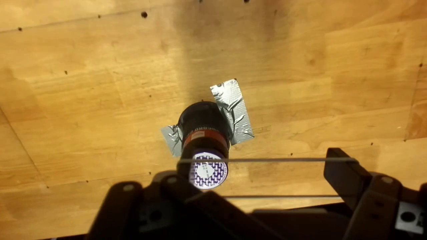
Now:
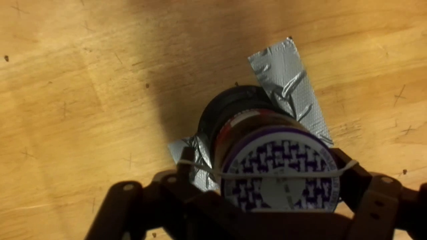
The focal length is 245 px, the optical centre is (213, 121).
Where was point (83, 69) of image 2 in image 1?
[112, 83]
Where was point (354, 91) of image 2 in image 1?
[269, 111]
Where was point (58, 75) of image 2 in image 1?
[97, 85]
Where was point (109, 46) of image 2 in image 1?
[129, 72]
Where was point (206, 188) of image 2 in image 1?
[181, 152]
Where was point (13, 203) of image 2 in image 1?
[69, 150]
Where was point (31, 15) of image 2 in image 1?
[81, 50]
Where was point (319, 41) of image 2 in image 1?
[252, 82]
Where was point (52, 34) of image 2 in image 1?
[94, 62]
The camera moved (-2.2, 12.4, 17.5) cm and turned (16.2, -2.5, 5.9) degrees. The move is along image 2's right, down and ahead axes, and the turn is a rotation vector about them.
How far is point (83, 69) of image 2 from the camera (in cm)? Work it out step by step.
Same point in image 1: (112, 83)
Lens distortion: small
Corrected for the turn = (112, 83) rotated by (-16.2, 2.5, -5.9) degrees = (124, 163)
Disparity in y = 163 - 69 = 94 px
Pixels from centre = 163 - 121 = 42 px
Depth = (focal length * move down - pixels from centre * move ahead) / disparity = (245 * 12.4 - 42 * 17.5) / 94 = (3038 - 735) / 94 = 2303 / 94 = 24.5 cm
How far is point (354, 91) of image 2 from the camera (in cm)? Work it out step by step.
Same point in image 1: (269, 111)
Lens distortion: small
Corrected for the turn = (269, 111) rotated by (-16.2, 2.5, -5.9) degrees = (284, 175)
Disparity in y = 175 - 91 = 84 px
Pixels from centre = 175 - 121 = 54 px
Depth = (focal length * move down - pixels from centre * move ahead) / disparity = (245 * 12.4 - 54 * 17.5) / 84 = (3038 - 945) / 84 = 2093 / 84 = 24.9 cm
